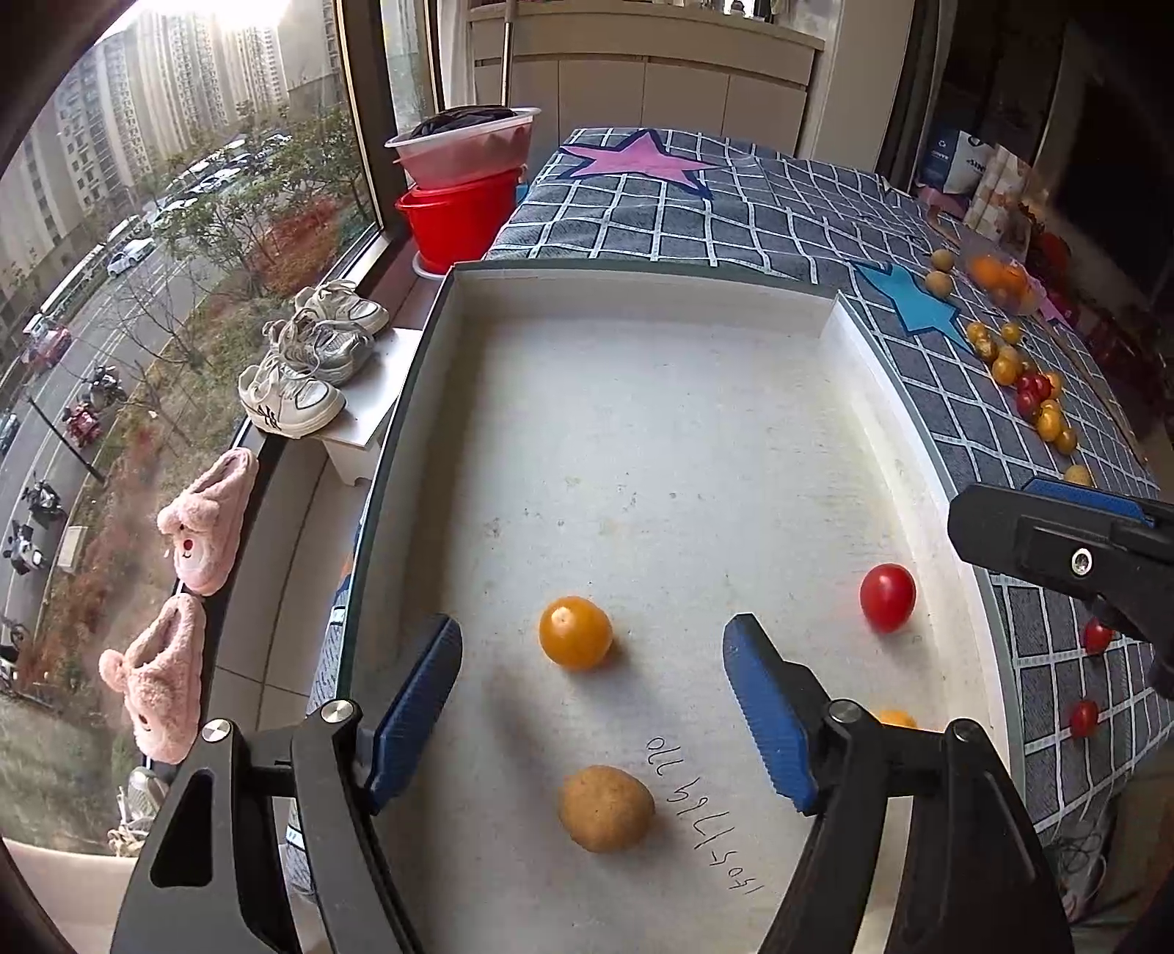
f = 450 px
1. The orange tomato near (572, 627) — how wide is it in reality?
approx. 0.8 in
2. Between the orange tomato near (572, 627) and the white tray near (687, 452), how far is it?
approx. 3.5 in
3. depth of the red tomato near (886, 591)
approx. 5.1 in
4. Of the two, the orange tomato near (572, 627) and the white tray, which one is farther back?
the white tray
